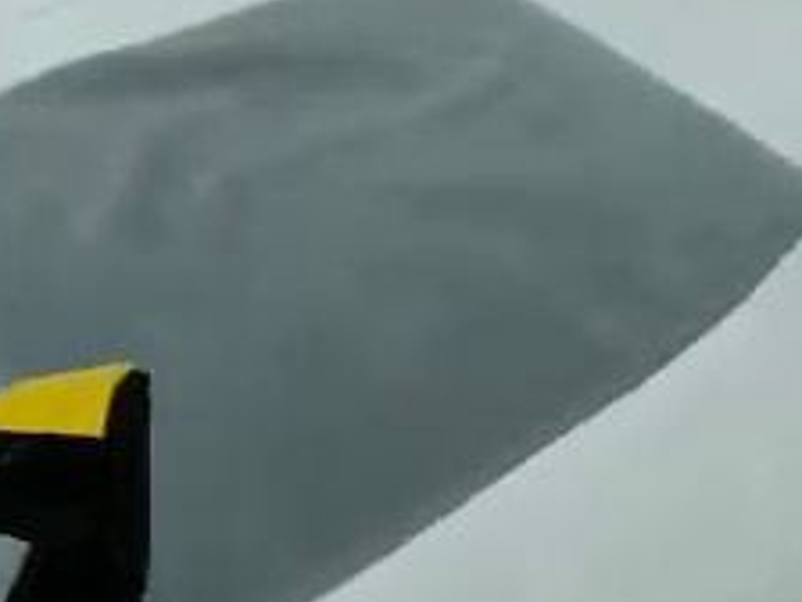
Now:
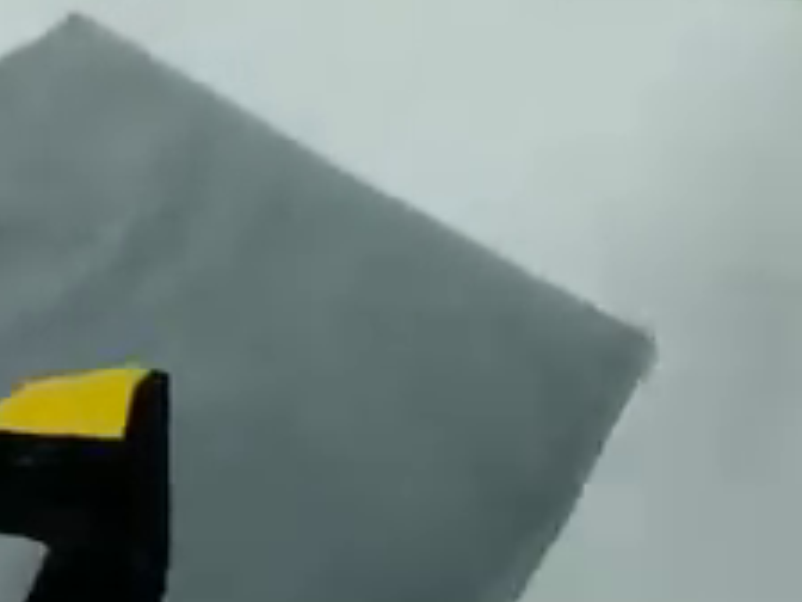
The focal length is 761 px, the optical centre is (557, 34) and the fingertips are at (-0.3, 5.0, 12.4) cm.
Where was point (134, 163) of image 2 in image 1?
[482, 44]
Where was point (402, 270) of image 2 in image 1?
[669, 132]
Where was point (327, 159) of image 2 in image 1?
[632, 61]
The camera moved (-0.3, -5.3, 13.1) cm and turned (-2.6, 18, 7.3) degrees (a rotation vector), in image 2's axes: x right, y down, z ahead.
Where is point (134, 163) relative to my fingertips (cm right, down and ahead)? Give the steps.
Match in image 1: (482, 44)
Lens distortion: too large to triangulate
Estimated depth ≈ 28.0 cm
Right of the camera ≈ -17.7 cm
Down from the camera ≈ 5.4 cm
Offset = (right, down, depth) − fingertips = (-17.7, 5.4, 28.0) − (-0.3, 5.0, 12.4) = (-17.4, 0.4, 15.6) cm
Between the fingers? no
